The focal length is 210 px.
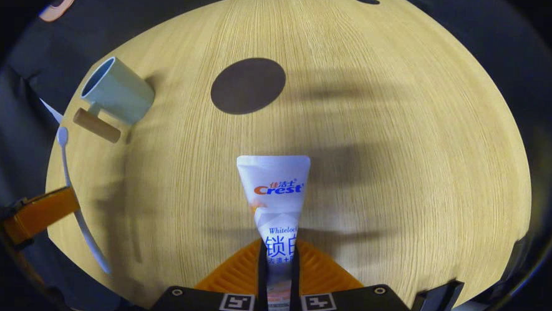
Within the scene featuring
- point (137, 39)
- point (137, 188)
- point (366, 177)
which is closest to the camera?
point (366, 177)

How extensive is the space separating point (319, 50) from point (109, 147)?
34.6 centimetres

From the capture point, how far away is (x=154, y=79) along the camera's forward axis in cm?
26.1

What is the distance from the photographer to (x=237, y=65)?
220mm

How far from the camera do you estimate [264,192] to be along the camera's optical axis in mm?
114

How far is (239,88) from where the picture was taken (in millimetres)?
205

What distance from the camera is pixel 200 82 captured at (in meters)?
0.227

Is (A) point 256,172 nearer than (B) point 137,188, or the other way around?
(A) point 256,172

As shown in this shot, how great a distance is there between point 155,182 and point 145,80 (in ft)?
0.723

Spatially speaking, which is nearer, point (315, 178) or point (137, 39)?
point (315, 178)

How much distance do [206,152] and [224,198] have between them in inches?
2.18

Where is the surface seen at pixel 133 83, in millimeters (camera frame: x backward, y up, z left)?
(-197, 108, 188)

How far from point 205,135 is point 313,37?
7.74 inches

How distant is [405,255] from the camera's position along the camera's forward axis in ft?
0.395

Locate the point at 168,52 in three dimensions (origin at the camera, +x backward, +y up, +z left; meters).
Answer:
(-0.287, 0.221, 0.202)

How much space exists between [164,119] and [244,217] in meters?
0.170

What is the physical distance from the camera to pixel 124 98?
0.631ft

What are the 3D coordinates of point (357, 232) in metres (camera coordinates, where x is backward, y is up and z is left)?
(-0.138, -0.069, -0.065)

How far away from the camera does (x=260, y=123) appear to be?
7.35 inches

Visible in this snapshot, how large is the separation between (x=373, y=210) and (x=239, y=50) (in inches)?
10.45

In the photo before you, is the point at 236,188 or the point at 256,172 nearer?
the point at 256,172

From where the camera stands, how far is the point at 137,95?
209 millimetres

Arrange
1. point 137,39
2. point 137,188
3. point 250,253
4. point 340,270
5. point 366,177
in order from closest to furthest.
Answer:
1. point 340,270
2. point 250,253
3. point 366,177
4. point 137,188
5. point 137,39
